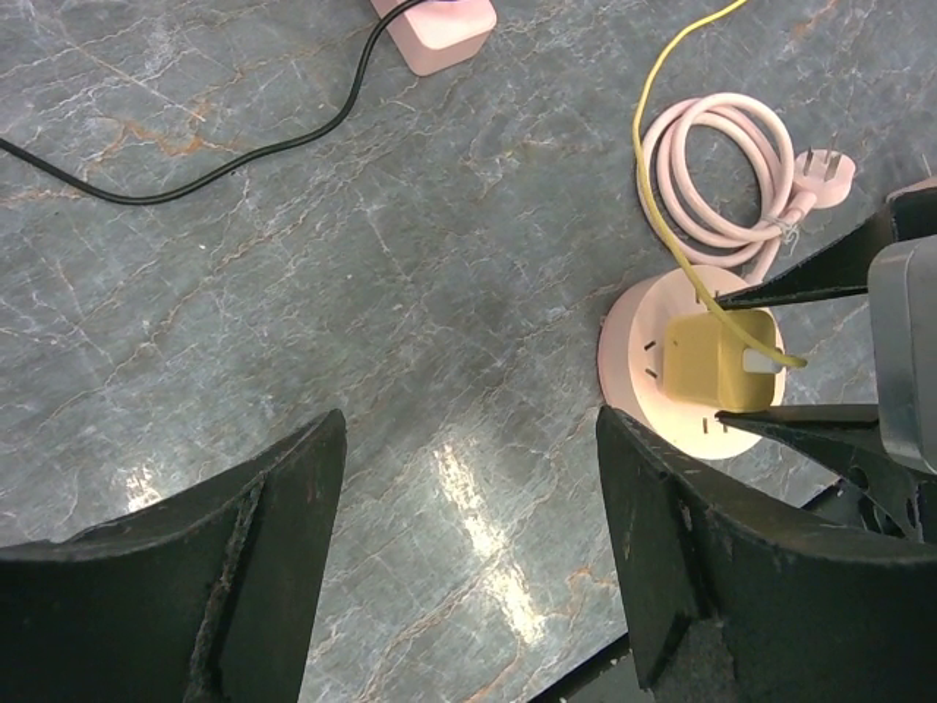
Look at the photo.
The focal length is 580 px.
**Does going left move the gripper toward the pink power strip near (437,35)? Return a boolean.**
true

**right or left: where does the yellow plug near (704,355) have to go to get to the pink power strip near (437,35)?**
left

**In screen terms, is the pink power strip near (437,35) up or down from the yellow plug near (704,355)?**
up

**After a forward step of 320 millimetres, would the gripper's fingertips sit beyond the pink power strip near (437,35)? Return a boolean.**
true

